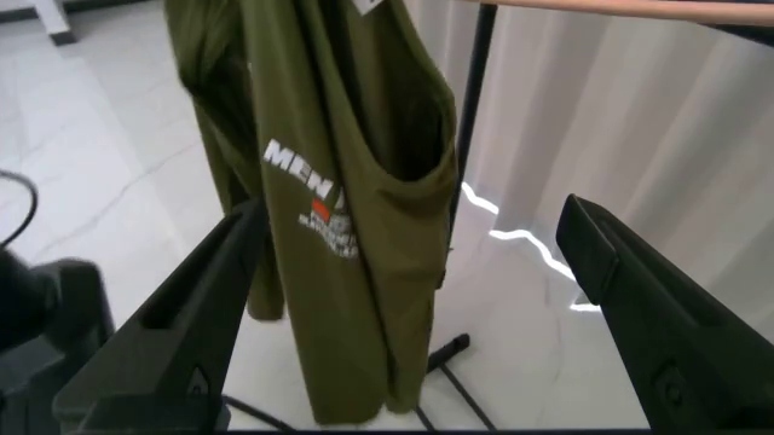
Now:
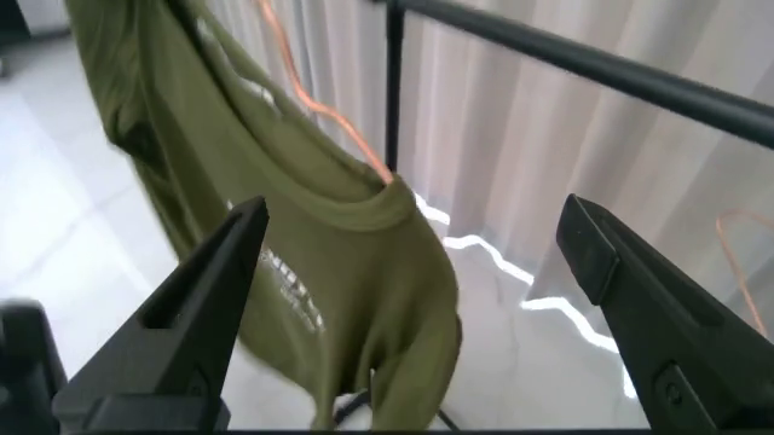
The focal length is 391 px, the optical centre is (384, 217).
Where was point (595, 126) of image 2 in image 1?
[683, 119]
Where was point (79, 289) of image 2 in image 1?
[128, 249]
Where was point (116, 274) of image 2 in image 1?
[163, 238]
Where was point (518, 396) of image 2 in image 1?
[561, 403]
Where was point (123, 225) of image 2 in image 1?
[172, 191]
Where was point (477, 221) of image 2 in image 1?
[527, 216]
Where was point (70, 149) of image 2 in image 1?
[127, 113]
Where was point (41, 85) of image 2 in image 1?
[103, 50]
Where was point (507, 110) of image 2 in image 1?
[578, 97]
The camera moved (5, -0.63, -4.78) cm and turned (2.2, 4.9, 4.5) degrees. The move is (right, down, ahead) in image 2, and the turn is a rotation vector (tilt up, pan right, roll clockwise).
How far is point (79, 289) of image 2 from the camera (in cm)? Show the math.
In image 1: (128, 249)
Lens distortion: small
With the camera's turn undone = (128, 249) rotated by (-2.2, -4.9, -4.5) degrees = (80, 289)
Disparity in x = 80 − 79 = 1 px, too small to triangulate
Estimated depth ≈ 141.8 cm
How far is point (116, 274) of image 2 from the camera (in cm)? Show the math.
In image 1: (163, 238)
Lens distortion: small
With the camera's turn undone = (163, 238) rotated by (-2.2, -4.9, -4.5) degrees = (119, 274)
Disparity in x = 119 − 116 = 3 px, too small to triangulate
Estimated depth ≈ 147.2 cm
